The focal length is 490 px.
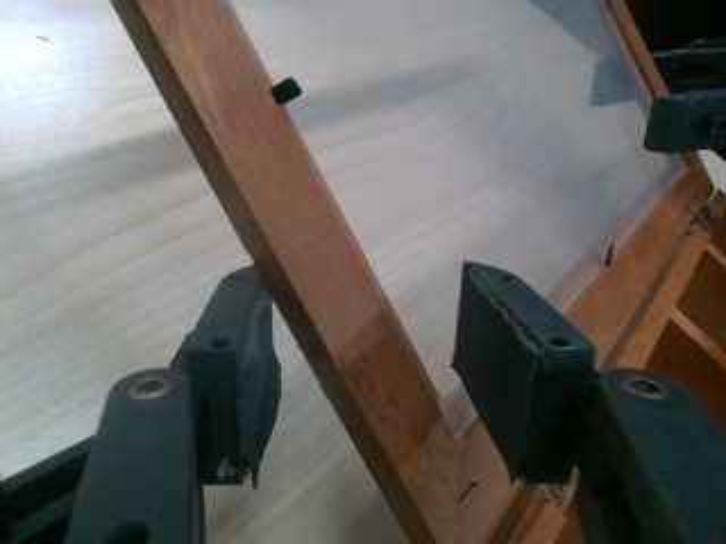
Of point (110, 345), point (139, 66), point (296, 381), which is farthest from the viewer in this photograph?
point (139, 66)

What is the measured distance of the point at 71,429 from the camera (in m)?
0.119

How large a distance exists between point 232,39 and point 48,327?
9.6cm

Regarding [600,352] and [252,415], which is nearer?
[252,415]

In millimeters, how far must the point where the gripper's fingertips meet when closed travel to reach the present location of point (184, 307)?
69

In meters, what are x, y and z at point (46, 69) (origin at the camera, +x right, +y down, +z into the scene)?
(-0.125, -0.081, 0.182)

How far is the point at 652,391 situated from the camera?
2.73 inches

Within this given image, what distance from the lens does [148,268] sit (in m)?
0.154

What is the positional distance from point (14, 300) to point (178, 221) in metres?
0.058

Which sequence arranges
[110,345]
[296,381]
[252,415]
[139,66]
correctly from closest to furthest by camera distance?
[252,415] → [110,345] → [296,381] → [139,66]

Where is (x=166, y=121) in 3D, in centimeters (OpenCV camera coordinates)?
(-8.1, -6.2, 19.5)

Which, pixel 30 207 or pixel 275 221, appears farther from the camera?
pixel 30 207

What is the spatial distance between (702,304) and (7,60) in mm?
300

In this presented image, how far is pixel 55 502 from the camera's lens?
0.058 m

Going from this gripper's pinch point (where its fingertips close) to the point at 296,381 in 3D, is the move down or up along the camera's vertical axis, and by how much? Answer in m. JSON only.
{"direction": "down", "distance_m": 0.029}

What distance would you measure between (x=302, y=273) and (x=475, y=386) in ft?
0.128

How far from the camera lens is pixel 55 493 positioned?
0.058 m

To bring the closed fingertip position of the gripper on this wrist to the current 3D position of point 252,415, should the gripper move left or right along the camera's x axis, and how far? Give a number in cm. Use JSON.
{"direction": "left", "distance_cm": 1.8}

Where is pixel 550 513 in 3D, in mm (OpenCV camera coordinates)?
(32, 42, 88)

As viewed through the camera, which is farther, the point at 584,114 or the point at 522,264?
the point at 584,114

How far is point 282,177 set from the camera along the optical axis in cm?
9.1

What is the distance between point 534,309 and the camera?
8.4 cm

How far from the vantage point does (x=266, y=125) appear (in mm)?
91

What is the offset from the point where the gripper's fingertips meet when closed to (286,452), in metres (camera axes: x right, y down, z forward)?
(-0.022, 0.046, 0.029)

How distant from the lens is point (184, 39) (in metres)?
0.082

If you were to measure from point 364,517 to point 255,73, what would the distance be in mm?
121

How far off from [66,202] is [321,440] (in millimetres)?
113
